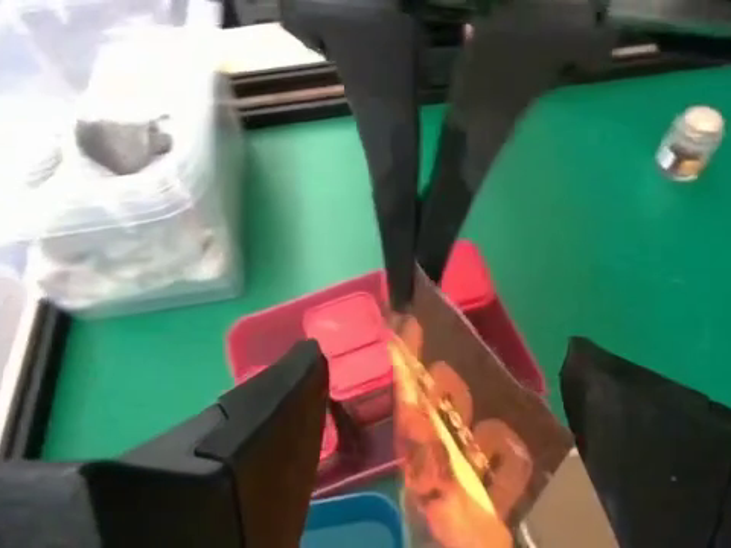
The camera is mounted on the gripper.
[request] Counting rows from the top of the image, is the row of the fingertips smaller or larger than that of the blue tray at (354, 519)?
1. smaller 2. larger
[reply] 1
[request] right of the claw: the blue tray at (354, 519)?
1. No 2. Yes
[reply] 1
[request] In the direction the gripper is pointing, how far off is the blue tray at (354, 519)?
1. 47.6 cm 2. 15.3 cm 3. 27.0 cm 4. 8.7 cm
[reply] 2
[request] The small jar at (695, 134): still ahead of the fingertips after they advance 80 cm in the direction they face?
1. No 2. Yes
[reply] 1
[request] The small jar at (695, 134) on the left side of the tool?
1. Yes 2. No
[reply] 2
